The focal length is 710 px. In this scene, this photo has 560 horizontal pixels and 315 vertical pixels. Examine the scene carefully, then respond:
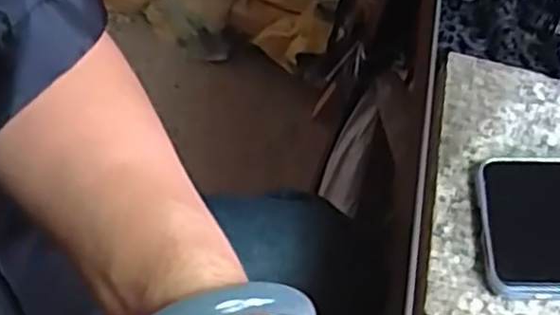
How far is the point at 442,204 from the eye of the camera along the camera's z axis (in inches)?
13.98

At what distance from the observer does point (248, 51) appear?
1.38 metres

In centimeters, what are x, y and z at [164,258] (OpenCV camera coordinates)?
(-3.7, 3.3, 22.7)

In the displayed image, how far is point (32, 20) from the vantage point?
0.27 meters

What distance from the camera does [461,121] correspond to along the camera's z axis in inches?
15.24

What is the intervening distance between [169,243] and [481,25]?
0.948 ft

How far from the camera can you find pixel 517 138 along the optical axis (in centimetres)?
38.6

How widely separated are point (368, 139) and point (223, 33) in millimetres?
625

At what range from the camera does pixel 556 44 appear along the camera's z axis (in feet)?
1.46

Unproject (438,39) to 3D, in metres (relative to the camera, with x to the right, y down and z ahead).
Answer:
(0.098, -0.072, 0.441)

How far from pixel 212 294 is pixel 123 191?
0.06 meters

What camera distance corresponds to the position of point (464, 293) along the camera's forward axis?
329mm

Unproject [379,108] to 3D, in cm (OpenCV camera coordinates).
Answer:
(11.5, -5.6, 82.0)

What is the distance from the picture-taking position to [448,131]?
1.255ft

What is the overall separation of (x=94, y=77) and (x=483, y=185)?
195 mm

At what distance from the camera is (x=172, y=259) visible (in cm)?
22.6

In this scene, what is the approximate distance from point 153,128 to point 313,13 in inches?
41.44
